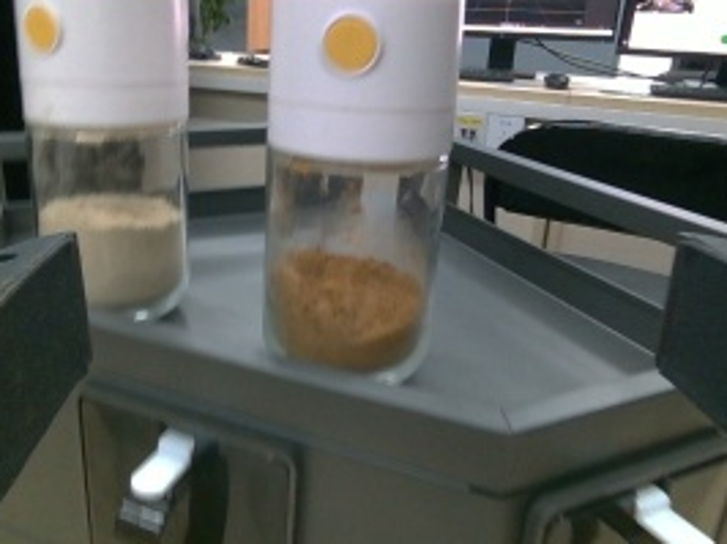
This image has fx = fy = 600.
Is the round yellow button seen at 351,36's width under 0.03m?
Yes
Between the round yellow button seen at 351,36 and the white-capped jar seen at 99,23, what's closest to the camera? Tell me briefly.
the round yellow button
